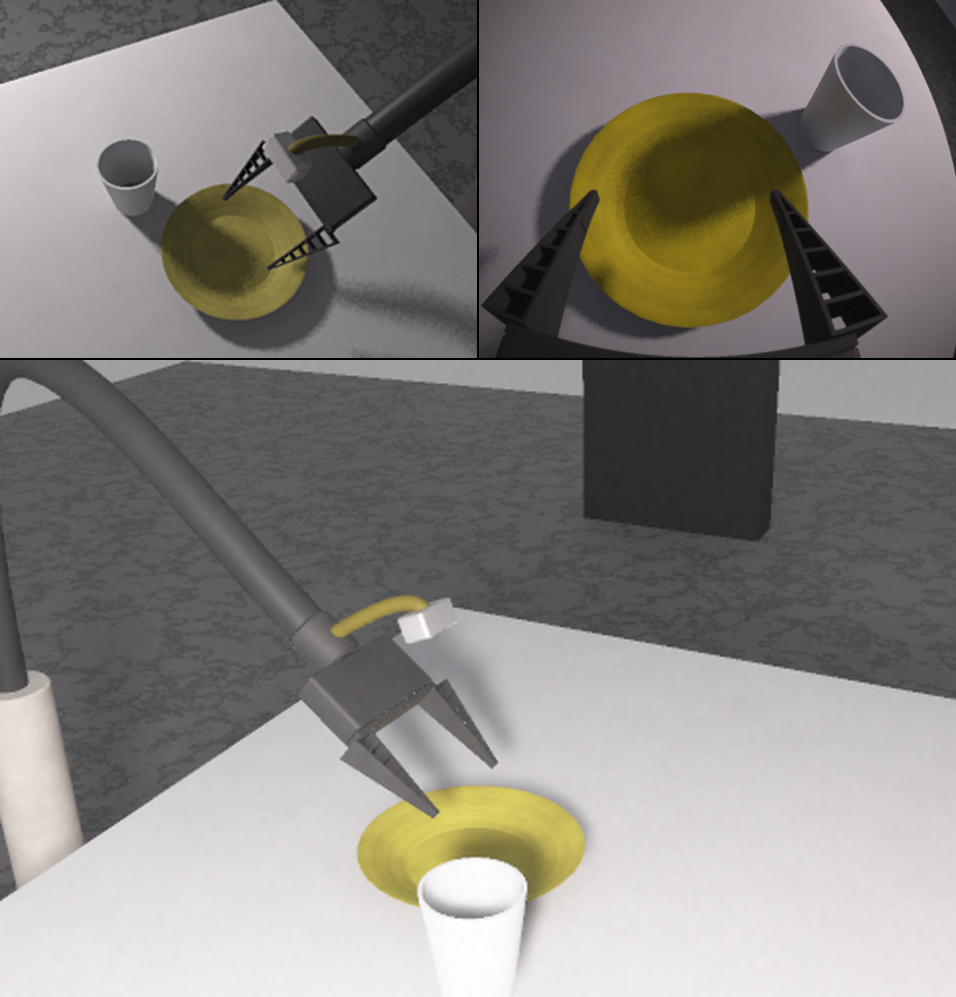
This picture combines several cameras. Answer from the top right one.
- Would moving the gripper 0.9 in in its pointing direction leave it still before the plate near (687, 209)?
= Yes.
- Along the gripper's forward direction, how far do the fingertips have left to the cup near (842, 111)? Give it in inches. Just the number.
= 2.3
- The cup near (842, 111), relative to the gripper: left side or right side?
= right
